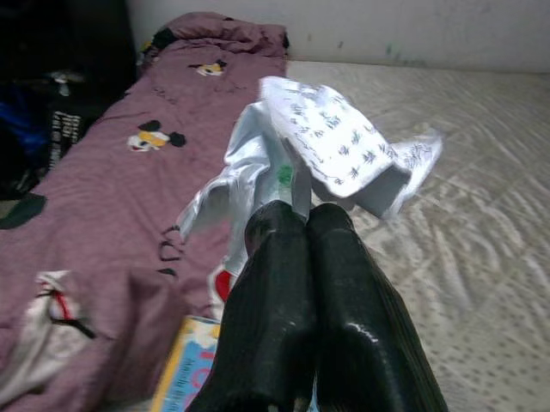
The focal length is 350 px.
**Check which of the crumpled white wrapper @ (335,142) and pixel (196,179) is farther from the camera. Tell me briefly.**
Pixel (196,179), by depth.

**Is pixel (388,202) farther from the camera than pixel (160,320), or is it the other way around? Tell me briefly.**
Pixel (160,320), I'd say.

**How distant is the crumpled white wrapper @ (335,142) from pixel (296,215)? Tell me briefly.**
Somewhere around 1.1 inches.

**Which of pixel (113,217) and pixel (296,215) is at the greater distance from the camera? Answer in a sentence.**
Pixel (113,217) sits farther back.

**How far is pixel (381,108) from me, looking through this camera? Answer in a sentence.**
Its depth is about 39.5 inches.

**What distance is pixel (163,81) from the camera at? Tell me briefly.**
Estimated at 39.6 inches.

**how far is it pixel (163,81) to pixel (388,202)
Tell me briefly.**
About 40.5 inches apart.

